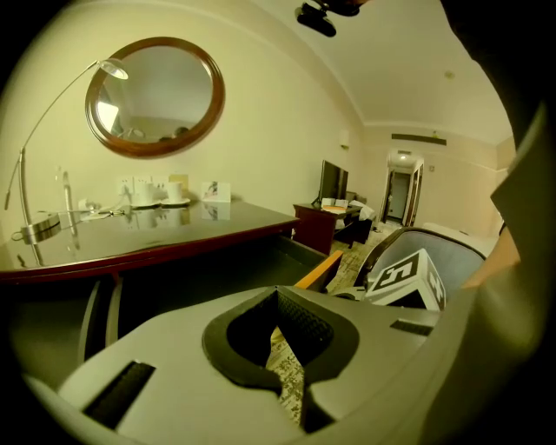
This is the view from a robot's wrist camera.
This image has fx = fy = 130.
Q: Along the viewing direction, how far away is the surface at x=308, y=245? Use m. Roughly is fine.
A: 1.26 meters
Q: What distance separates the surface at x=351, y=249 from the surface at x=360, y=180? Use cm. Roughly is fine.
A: 185 centimeters
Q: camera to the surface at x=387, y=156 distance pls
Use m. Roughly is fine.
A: 2.39 meters
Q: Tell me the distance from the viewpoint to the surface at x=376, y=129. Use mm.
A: 2340 millimeters
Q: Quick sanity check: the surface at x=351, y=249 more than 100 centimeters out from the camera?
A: Yes
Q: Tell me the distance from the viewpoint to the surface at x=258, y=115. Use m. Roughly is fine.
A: 0.81 meters
